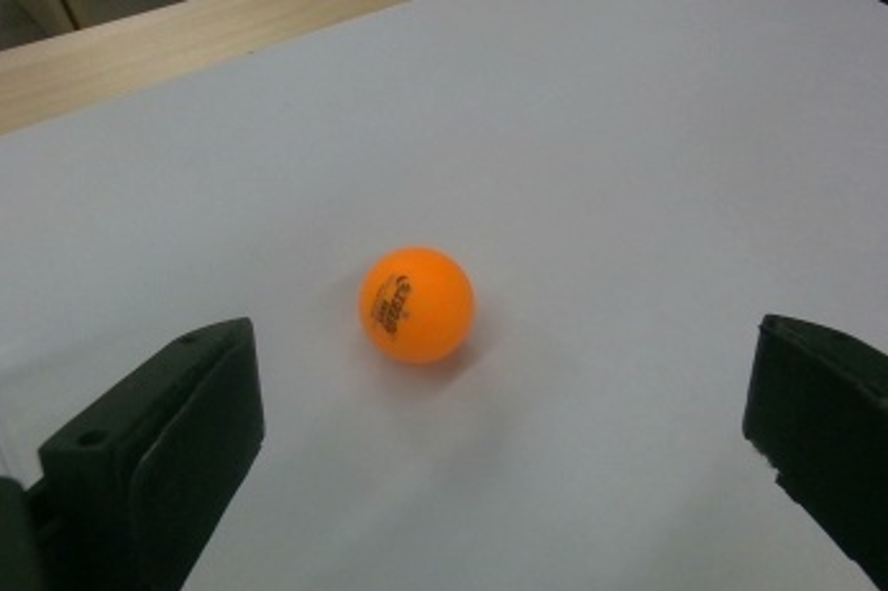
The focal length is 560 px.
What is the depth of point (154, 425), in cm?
6.5
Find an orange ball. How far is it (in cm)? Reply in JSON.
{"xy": [415, 305], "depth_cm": 17.6}
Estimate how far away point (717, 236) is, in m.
0.254
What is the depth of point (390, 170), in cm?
25.8
